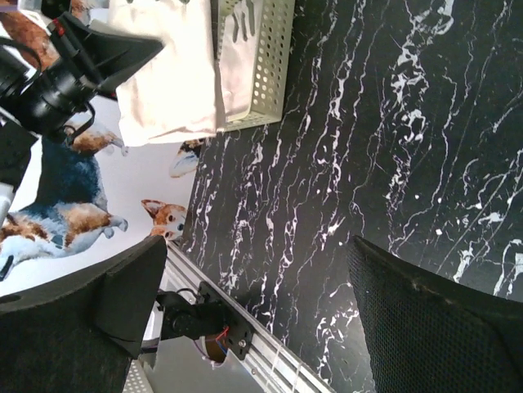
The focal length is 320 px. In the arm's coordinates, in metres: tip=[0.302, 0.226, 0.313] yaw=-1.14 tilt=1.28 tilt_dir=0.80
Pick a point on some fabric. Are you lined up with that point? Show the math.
Fabric: at (167, 101)
Going straight down, the gripper lands at: (474, 262)
Offset right in the image ≈ -0.215 m
Offset up in the image ≈ 0.184 m
Image right, in the arm's axes = (cos(yaw), sin(yaw)) = (cos(-1.14), sin(-1.14)) = (0.418, -0.909)
Image up, in the arm's axes = (-sin(yaw), cos(yaw)) = (0.909, 0.418)
Move = offset right × image right + offset up × image up = -0.215 × (0.418, -0.909) + 0.184 × (0.909, 0.418) = (0.077, 0.272) m
Target = tip + move = (0.302, 0.226) + (0.077, 0.272) = (0.379, 0.498) m
Distance to move = √(0.077² + 0.272²) = 0.283 m
Lined up (within 0.02 m)? 0.283 ≥ 0.02, so no
